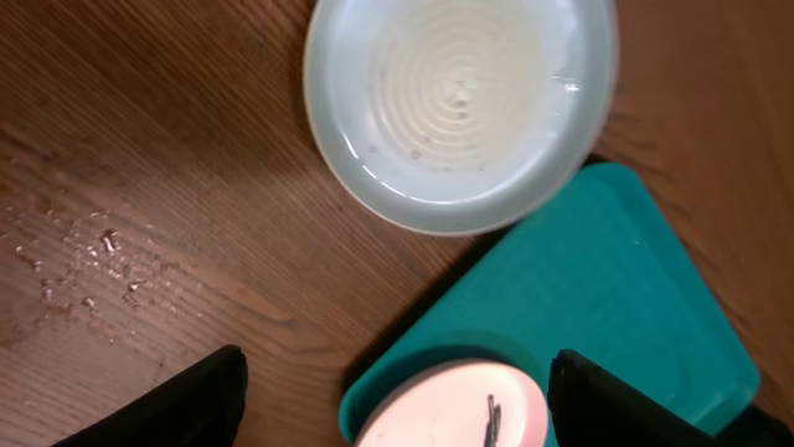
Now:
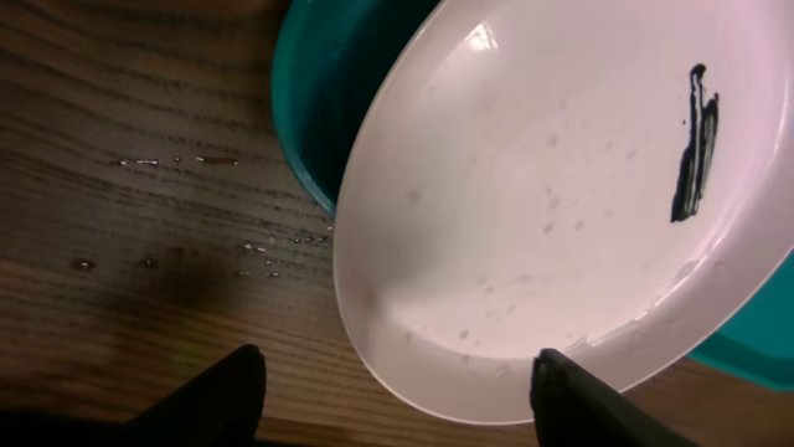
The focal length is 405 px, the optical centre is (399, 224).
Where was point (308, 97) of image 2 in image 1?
[349, 399]
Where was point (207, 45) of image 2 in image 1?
[318, 376]
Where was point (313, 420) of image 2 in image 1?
out of view
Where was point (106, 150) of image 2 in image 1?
[267, 403]
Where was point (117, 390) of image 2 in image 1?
out of view
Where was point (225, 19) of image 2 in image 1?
[327, 370]
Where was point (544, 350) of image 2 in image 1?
on the gripper
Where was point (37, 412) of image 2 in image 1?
out of view
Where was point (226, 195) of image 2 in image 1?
[302, 421]
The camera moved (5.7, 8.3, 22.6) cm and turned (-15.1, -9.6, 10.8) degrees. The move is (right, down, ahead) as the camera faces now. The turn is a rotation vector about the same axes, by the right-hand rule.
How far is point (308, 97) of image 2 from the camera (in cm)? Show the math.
In image 1: (349, 399)
Lens distortion: small
Without the rotation = (349, 399) rotated by (15.1, 9.6, -10.8) degrees = (440, 283)
Disparity in y = 283 − 97 = 186 px
Pixels from centre = 283 − 224 = 59 px
Depth = (focal length × move down − pixels from centre × move ahead) / disparity = (405 × 8.3 − 59 × 22.6) / 186 = (3361.5 − 1333.4) / 186 = 2028.1 / 186 = 10.9 cm
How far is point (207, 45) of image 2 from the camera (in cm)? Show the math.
In image 1: (318, 376)
Lens distortion: small
Without the rotation = (318, 376) rotated by (15.1, 9.6, -10.8) degrees = (408, 267)
Disparity in y = 267 − 45 = 222 px
Pixels from centre = 267 − 224 = 43 px
Depth = (focal length × move down − pixels from centre × move ahead) / disparity = (405 × 8.3 − 43 × 22.6) / 222 = (3361.5 − 971.8) / 222 = 2389.7 / 222 = 10.8 cm
